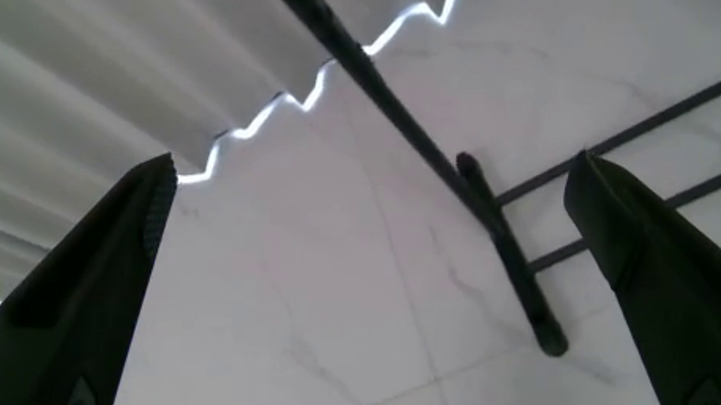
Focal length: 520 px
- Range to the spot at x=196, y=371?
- About 1180 millimetres from the camera.
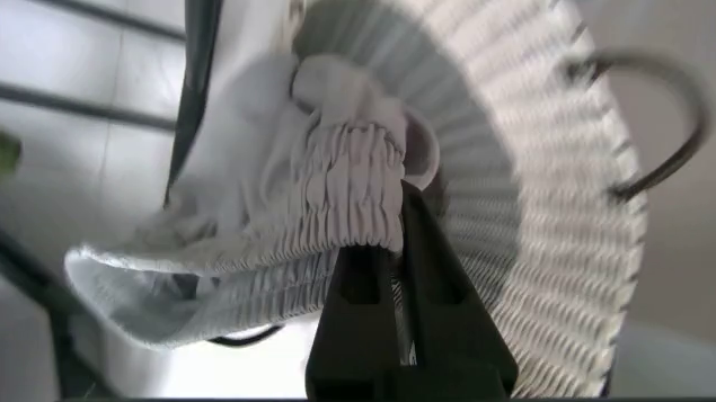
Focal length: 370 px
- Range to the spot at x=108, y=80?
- About 542 millimetres from the camera.
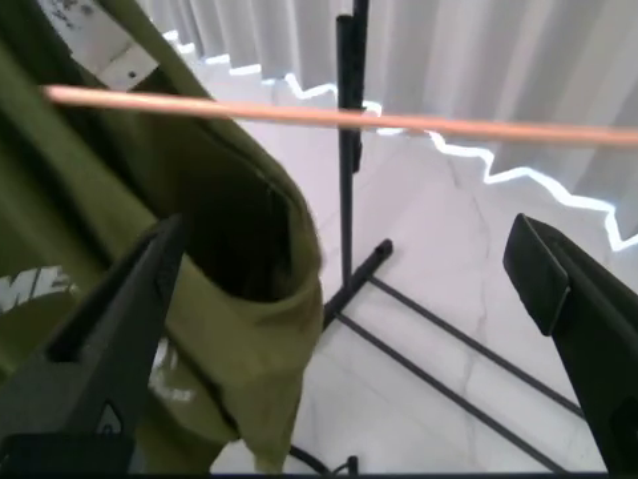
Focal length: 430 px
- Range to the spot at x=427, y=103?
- About 1469 millimetres from the camera.
